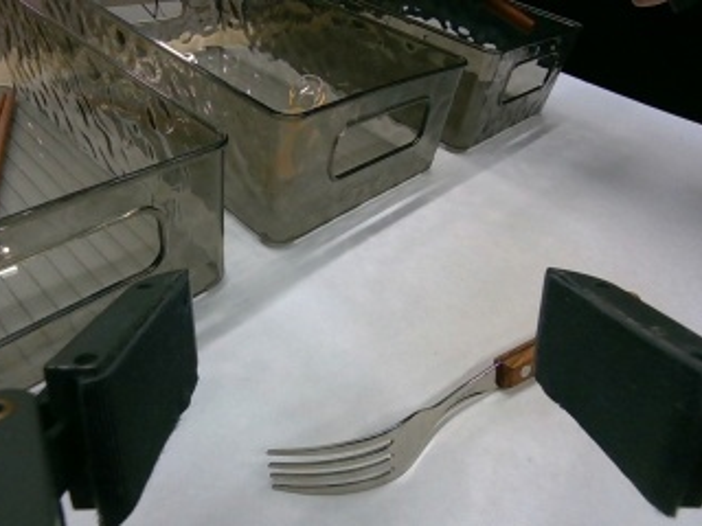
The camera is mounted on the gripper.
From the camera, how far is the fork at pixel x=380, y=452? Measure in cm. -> Close to 17.9 cm.
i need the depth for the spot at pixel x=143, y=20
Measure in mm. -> Its depth is about 388 mm.
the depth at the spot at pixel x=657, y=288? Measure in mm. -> The spot at pixel x=657, y=288 sits about 282 mm away.
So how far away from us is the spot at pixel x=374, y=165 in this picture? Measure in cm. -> About 27.5 cm.
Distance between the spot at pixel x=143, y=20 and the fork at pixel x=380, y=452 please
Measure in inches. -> It comes to 15.4 in.
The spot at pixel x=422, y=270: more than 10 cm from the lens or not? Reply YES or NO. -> YES
